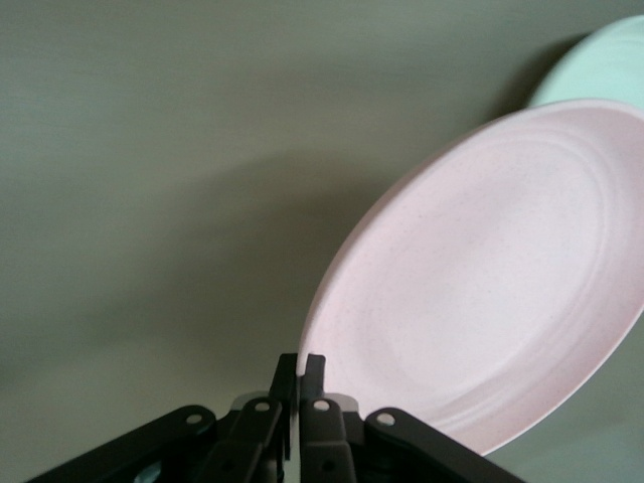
Prompt: Would you say the pink plate near (483, 282) or the spot at (306, 233) is farther from the camera? Format: JSON
Response: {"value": "spot at (306, 233)"}

Prompt: Give the depth of the spot at (485, 325) relative to the camera. Report lengths in centimetres. Round it. Format: JSON
Response: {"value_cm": 22}

Prompt: Which of the spot at (481, 256) and the spot at (224, 212) is at the front, depth-wise? Format: JSON
Response: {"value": "spot at (481, 256)"}

Prompt: Give me the direct distance from the pink plate near (483, 282) to the spot at (596, 63). Report lengths in centimetres. Round it. Format: JSON
Response: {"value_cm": 21}

Prompt: Tell me if the spot at (139, 139) is nearer to the camera than 44 centimetres. Format: JSON
Response: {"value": true}

